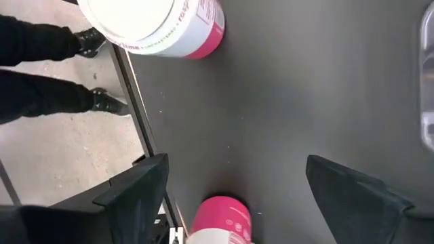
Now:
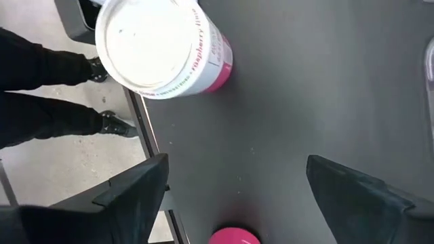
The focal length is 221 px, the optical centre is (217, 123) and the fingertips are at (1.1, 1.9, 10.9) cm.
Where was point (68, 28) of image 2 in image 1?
out of view
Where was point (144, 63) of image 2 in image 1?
[126, 11]
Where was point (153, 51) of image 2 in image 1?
out of view
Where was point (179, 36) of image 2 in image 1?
out of view
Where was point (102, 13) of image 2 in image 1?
out of view
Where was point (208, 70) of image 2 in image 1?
[196, 25]
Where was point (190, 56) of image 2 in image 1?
[175, 4]
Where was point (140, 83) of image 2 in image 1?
[123, 35]
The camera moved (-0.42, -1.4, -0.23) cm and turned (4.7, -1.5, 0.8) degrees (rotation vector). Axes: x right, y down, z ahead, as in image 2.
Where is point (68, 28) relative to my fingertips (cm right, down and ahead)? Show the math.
Same point in image 1: out of view, so can't triangulate
Depth: about 20.7 cm
Right of the camera: about -14.2 cm
Down from the camera: about -9.0 cm
Offset = (right, down, depth) - fingertips = (-14.2, -9.0, 20.7) - (1.1, 1.9, 10.9) = (-15.3, -10.9, 9.8) cm
Between the fingers? no
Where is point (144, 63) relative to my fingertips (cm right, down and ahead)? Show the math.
Same point in image 1: (126, 11)
Lens distortion: small
With the camera's turn undone = (126, 11) rotated by (-4.7, 1.5, -0.8) degrees = (134, 35)
Parallax in y = 35 - 63 = -28 px
Pixels from centre = 35 - 123 = -88 px
Depth = (focal length * move down - pixels from centre * move ahead) / parallax = (221 * (-1.4) - (-88) * (-0.23)) / (-28) = (-309.4 - 20.24) / (-28) = -329.64 / (-28) = 11.8 cm
Right of the camera = (x - centre x) * depth / focal length = (144 - 217) * 11.8 / 221 = -3.9 cm
Down from the camera = (y - centre y) * depth / focal length = (63 - 123) * 11.8 / 221 = -3.2 cm
Offset = (right, down, depth) - fingertips = (-3.9, -3.2, 11.8) - (1.1, 1.9, 10.9) = (-5.0, -5.1, 0.9) cm
Between the fingers? no
